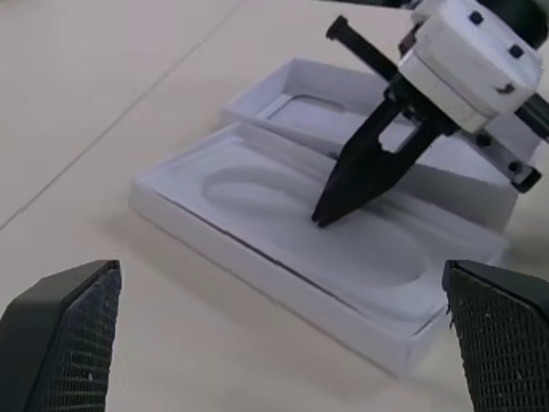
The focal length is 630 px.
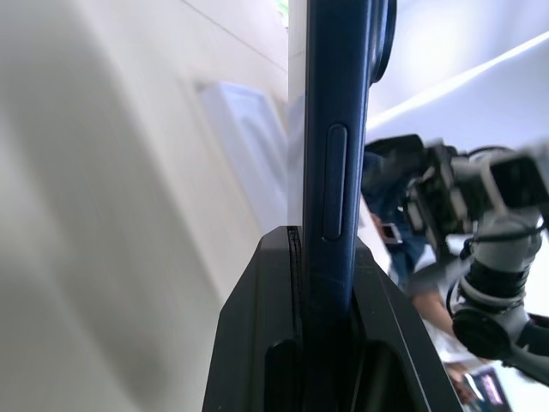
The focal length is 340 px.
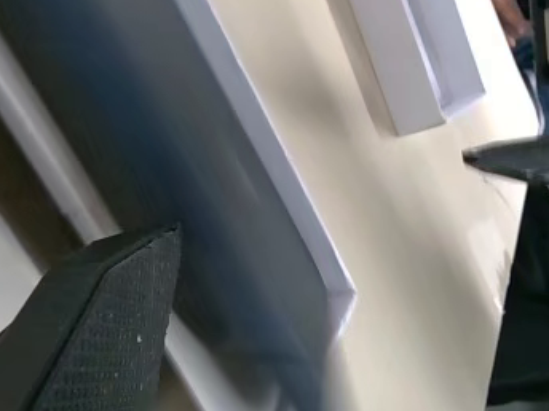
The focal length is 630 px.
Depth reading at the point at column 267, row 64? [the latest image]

The distance between the camera and the point at column 267, row 64 comes out to 239 millimetres.

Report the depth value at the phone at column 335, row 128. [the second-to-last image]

The phone at column 335, row 128 appears at a camera distance of 59 millimetres.

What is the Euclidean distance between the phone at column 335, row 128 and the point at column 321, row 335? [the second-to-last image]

Taking depth into account, the phone at column 335, row 128 and the point at column 321, row 335 are 38 millimetres apart.

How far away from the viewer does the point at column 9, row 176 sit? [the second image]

The depth at the point at column 9, row 176 is 114 millimetres.

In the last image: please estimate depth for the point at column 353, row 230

The estimated depth of the point at column 353, row 230 from the camera is 261 millimetres.

